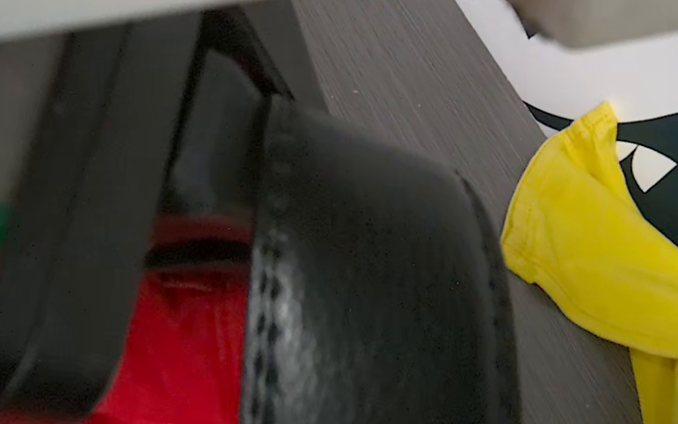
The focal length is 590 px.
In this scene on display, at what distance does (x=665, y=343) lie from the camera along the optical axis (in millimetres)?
369

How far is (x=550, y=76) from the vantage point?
20.17 inches

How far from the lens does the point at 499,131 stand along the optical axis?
1.587ft

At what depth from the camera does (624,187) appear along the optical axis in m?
0.450

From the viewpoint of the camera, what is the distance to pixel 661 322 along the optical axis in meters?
0.375

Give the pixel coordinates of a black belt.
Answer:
(373,325)

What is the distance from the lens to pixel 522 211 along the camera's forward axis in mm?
426

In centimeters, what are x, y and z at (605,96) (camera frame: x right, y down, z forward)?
(22.2, -9.0, 46.6)

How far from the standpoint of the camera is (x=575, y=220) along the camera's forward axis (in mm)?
421

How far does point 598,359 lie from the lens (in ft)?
1.294

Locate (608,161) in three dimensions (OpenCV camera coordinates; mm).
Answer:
(214, -38, 452)
